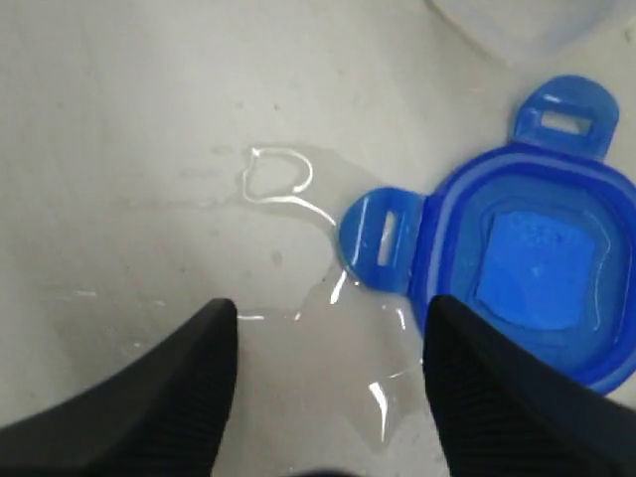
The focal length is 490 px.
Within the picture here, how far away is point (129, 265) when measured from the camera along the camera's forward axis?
0.14 m

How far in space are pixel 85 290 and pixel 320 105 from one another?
0.09m

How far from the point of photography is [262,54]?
15.6 cm

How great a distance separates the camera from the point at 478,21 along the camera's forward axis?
169 mm

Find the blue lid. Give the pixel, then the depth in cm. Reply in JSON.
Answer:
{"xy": [537, 268], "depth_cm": 15.9}

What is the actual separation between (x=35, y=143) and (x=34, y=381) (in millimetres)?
67

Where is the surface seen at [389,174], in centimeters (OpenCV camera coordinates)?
(2.3, -1.5, 15.8)

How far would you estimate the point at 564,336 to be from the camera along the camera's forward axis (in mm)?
156

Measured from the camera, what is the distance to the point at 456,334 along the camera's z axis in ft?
0.32

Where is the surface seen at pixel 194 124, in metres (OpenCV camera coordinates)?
(-0.038, -0.029, 0.150)

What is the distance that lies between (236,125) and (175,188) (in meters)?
0.03

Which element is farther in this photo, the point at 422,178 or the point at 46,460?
the point at 422,178

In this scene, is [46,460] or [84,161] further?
[84,161]

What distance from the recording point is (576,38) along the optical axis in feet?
0.57

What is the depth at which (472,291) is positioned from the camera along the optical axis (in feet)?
0.51

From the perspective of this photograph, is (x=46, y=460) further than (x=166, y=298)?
No

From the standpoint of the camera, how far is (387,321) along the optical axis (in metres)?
0.15
